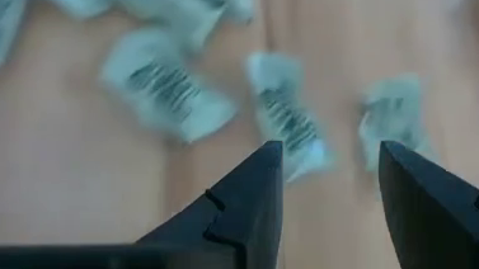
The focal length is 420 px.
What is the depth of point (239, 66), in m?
0.180
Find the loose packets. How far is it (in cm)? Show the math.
Pixel: (158, 83)
Endpoints: (121, 39), (207, 134)
Apparent span = sqrt((207 - 121)^2 + (134 - 39)^2) = 128 px
Real span: about 5.2 cm
Distance = focal length * real span / apparent span = 420 * 5.2 / 128 = 17.1 cm
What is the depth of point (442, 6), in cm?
22.5
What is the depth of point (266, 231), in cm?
7.7
